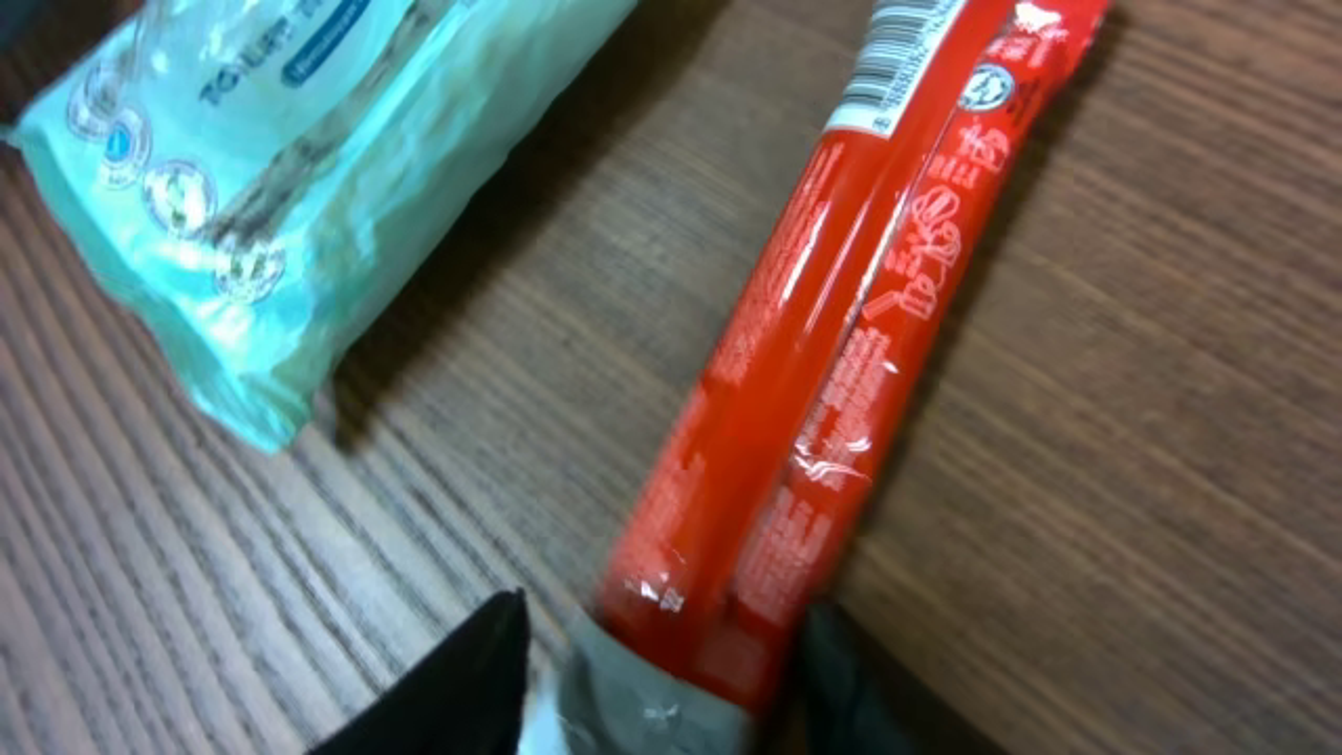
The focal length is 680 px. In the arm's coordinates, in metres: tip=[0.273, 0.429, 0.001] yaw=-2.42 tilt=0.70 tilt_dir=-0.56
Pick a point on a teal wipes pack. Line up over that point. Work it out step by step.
Teal wipes pack: pixel (267, 143)
Spot straight below the gripper: (663, 625)
Gap right in the image ≈ -0.062 m
Gap up in the image ≈ 0.073 m
Image right, in the arm's axes = (cos(yaw), sin(yaw)) = (cos(-2.42), sin(-2.42)) = (-0.751, -0.661)
Image up, in the arm's axes = (-sin(yaw), cos(yaw)) = (0.661, -0.751)
Move = gap right × image right + gap up × image up = -0.062 × (-0.751, -0.661) + 0.073 × (0.661, -0.751) = (0.095, -0.014) m
Target = tip + move = (0.273, 0.429) + (0.095, -0.014) = (0.368, 0.415) m
Distance to move = √(0.095² + (-0.014)²) = 0.096 m
Already lined up (within 0.02 m)? 0.096 ≥ 0.02, so no
